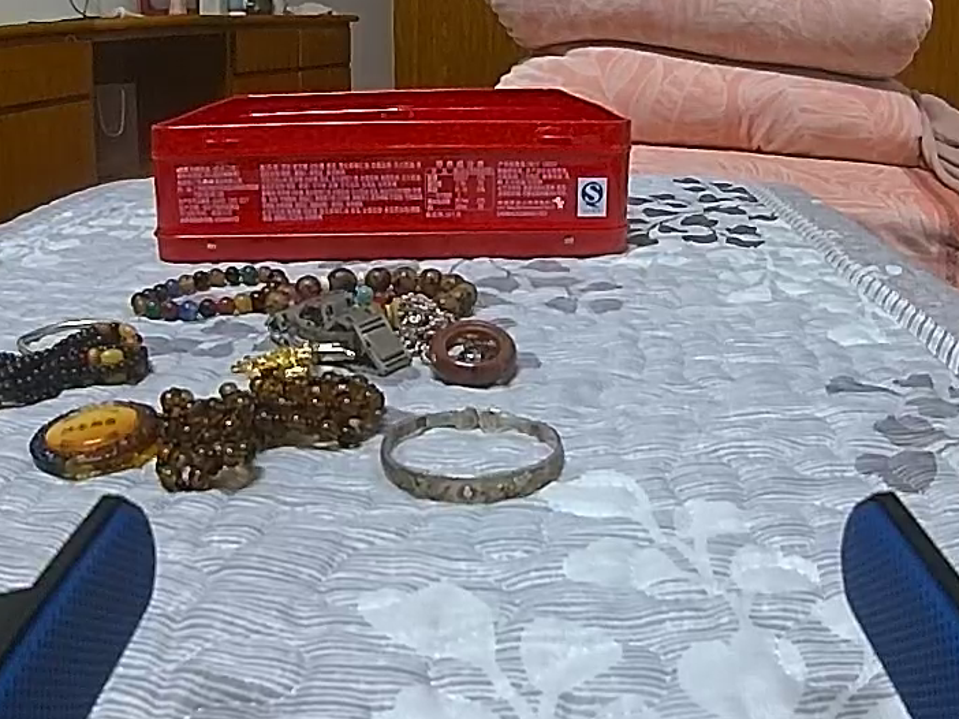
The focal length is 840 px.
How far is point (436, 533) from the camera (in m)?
0.186
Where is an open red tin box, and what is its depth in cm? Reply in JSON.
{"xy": [391, 174], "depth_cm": 40.5}
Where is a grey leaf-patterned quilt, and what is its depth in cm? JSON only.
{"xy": [634, 608], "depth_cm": 15.5}
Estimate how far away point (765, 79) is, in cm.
109.4
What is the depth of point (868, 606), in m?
0.102
